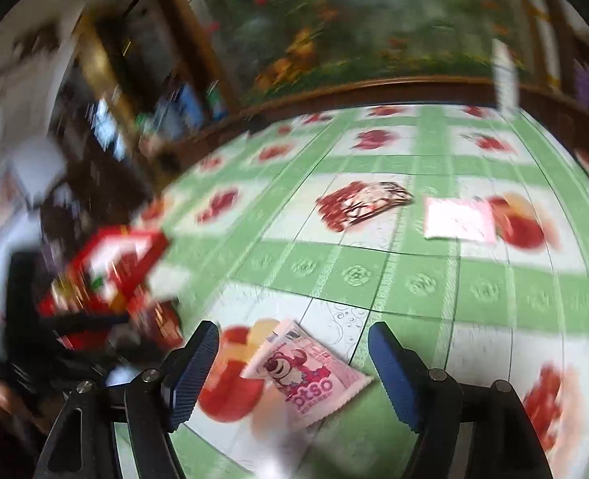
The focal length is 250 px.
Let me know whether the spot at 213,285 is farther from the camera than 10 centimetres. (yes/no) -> Yes
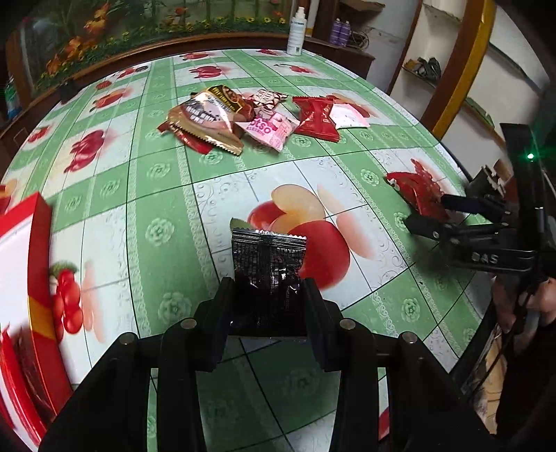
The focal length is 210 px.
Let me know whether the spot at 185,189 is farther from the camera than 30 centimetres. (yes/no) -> No
